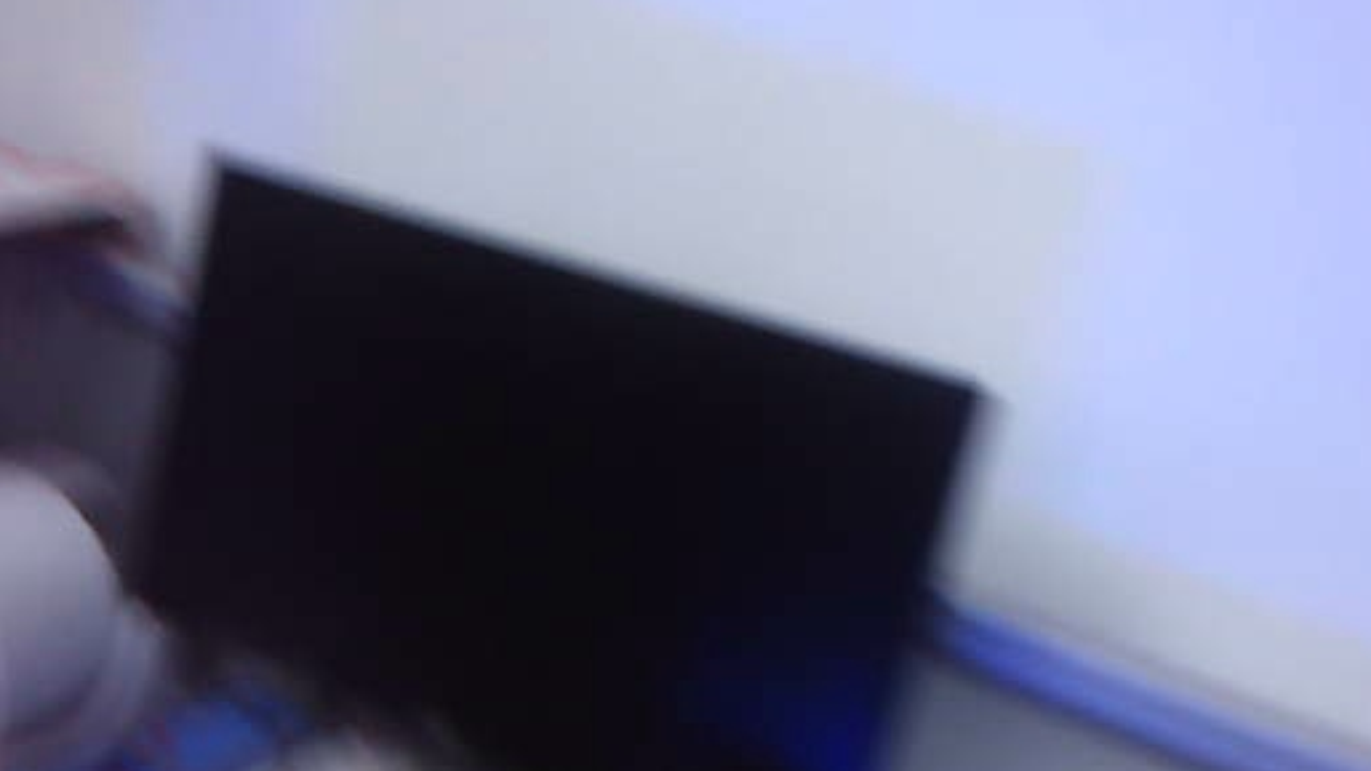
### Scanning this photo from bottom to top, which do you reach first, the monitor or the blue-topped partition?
The blue-topped partition

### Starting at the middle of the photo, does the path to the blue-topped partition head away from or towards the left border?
Away from

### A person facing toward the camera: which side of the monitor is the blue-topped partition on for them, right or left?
Left

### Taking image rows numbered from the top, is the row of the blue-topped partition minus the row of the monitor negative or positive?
Positive

